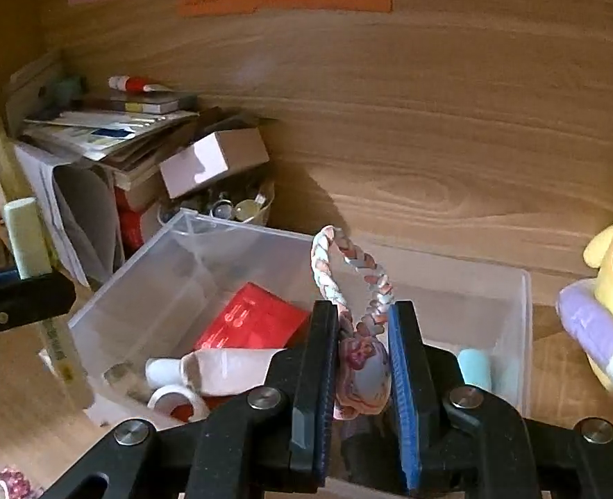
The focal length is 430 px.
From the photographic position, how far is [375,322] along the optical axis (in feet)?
0.442

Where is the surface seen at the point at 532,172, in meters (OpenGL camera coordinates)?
(0.176, 0.058, -0.299)

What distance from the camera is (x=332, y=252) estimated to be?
160 mm

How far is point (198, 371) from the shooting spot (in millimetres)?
260

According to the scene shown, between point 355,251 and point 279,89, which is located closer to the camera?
point 355,251

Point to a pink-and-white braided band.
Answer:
(354, 283)

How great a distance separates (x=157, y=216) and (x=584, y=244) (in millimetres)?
386

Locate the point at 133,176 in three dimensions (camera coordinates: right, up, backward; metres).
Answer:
(-0.154, 0.060, -0.353)

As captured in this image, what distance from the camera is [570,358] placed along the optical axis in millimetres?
264

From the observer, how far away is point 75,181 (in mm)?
325

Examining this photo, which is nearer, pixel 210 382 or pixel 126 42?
pixel 210 382

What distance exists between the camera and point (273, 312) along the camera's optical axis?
296mm

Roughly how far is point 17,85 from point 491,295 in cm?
50.7

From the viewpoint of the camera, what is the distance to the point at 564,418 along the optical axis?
228mm

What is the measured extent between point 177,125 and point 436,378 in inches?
13.09

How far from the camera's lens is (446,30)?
0.267m

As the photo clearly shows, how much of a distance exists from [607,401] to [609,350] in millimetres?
85

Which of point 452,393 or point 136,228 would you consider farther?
point 136,228
